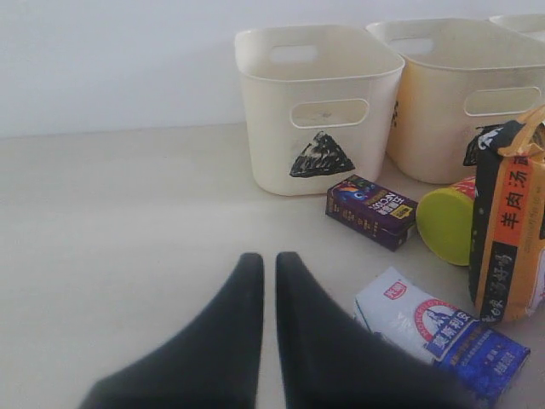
Hey, how wide's the purple carton at (371,211)?
A. 5.3 centimeters
B. 3.5 centimeters
A.
Report the longest visible dimension of the purple carton at (371,211).
A. 15.3 centimeters
B. 9.4 centimeters
B.
what depth is the purple carton at (371,211) at
A. 59.7 centimeters
B. 40.1 centimeters
C. 27.0 centimeters
D. 88.8 centimeters
B.
